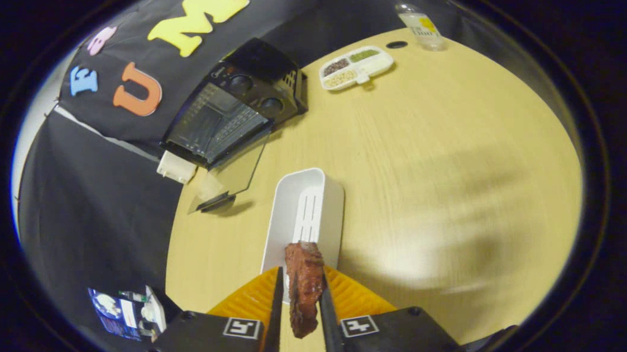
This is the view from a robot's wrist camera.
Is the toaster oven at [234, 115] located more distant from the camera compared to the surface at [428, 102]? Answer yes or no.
yes
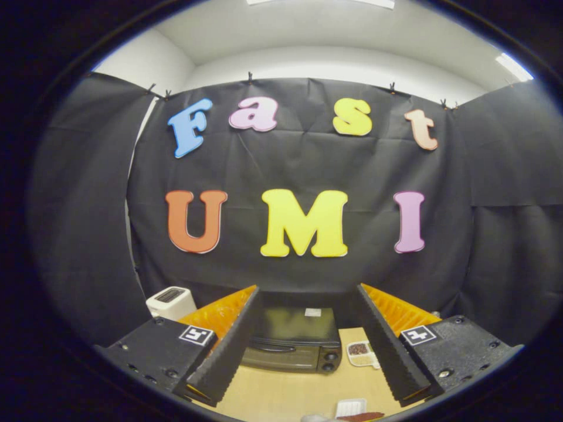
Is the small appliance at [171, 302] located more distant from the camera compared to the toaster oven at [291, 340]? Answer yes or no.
yes
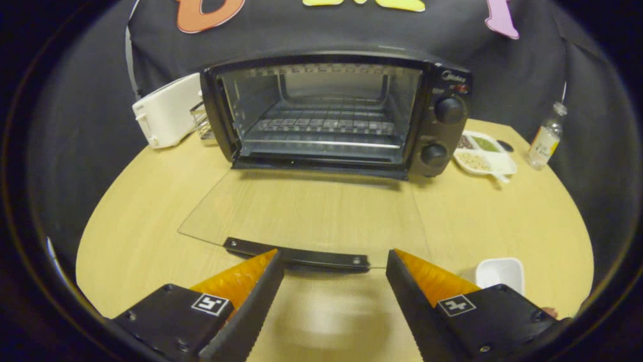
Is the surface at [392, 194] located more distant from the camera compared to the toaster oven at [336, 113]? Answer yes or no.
no
